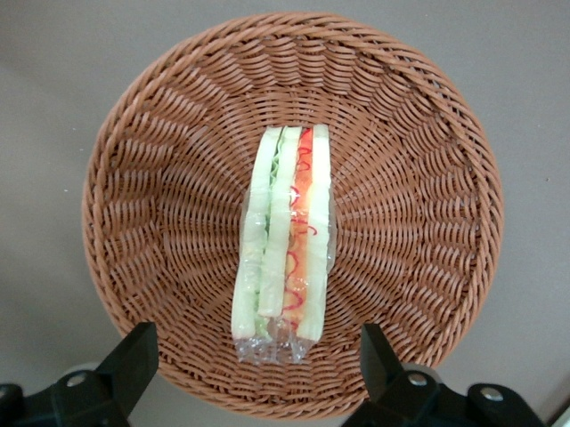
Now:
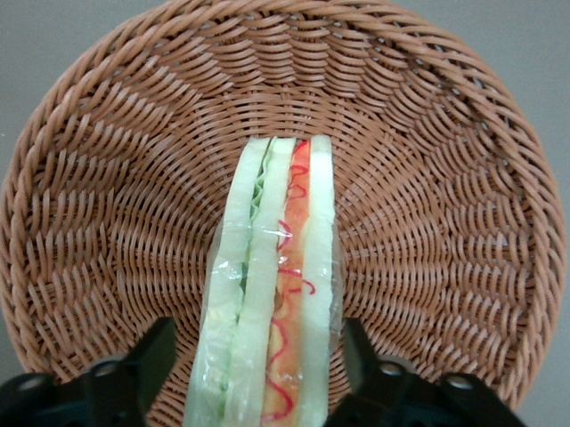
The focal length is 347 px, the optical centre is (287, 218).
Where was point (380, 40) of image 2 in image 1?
[363, 53]
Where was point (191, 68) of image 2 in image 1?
[223, 76]
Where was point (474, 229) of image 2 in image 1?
[440, 195]
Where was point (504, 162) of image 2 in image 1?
[457, 142]
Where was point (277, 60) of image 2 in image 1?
[287, 67]
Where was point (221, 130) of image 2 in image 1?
[244, 121]
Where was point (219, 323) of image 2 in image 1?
[252, 252]
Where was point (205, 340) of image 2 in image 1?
[243, 262]
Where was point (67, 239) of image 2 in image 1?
[129, 207]
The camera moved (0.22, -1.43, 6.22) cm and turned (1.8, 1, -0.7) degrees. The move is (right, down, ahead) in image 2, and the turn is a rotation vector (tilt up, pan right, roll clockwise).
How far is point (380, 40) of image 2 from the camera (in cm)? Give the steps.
In image 1: (363, 53)
Lens distortion: small
With the camera's turn undone = (363, 53) rotated by (-1.8, -1, 0.7) degrees = (358, 68)
Parallax in y = 68 - 40 = 28 px
Pixels from centre = 68 - 218 = -150 px
Depth = (focal length * move down - pixels from centre * move ahead) / parallax = (347 * (-1.43) - (-150) * 6.22) / 28 = (-496.21 - (-933)) / 28 = 436.79 / 28 = 15.6 cm
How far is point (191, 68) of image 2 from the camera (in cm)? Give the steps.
In image 1: (223, 76)
Lens distortion: small
With the camera's turn undone = (223, 76) rotated by (-1.8, -1, 0.7) degrees = (219, 87)
Parallax in x = 219 - 191 = 28 px
Pixels from centre = 219 - 287 = -68 px
Depth = (focal length * move right - pixels from centre * move ahead) / parallax = (347 * 0.22 - (-68) * 6.22) / 28 = (76.34 - (-422.96)) / 28 = 499.3 / 28 = 17.8 cm
